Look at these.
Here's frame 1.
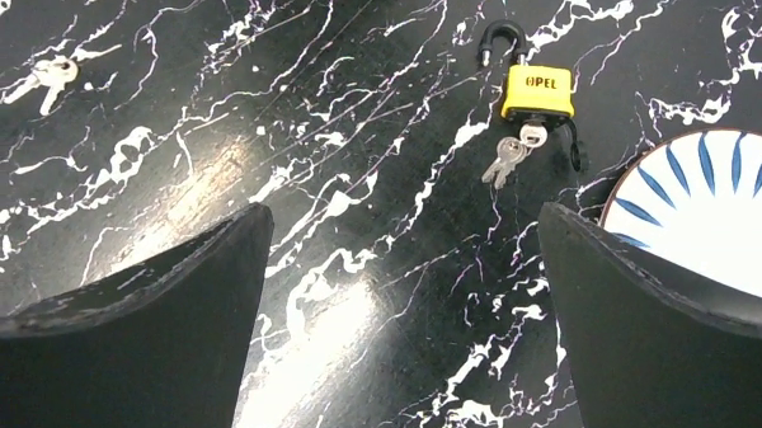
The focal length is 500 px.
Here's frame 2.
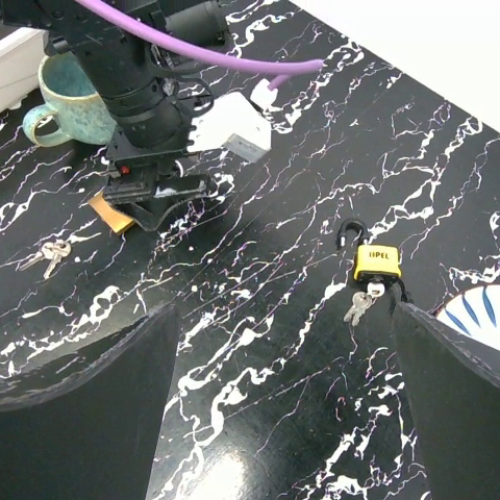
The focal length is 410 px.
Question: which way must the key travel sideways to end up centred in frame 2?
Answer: Left.

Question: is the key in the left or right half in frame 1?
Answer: Right.

